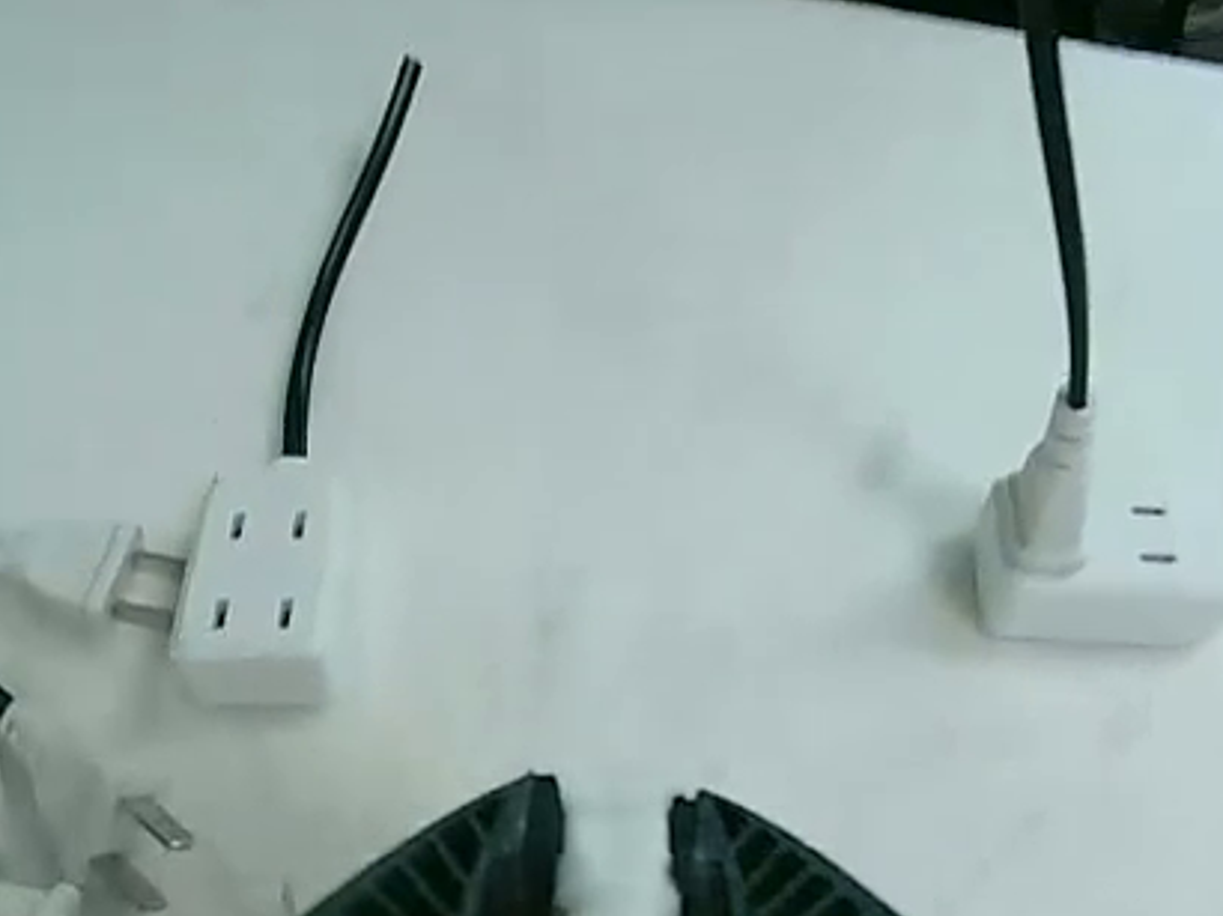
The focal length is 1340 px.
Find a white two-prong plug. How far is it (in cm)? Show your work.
Location: (1081, 562)
Endpoints: (1017, 638), (1158, 492)
Apparent span = sqrt((1158 - 1017)^2 + (638 - 492)^2) = 203 px
True span: about 3.9 cm
Distance from the camera = focal length * true span / apparent span = 1340 * 3.9 / 203 = 25.7 cm
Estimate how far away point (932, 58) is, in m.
0.373
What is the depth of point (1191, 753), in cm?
26.1
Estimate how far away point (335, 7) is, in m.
0.373
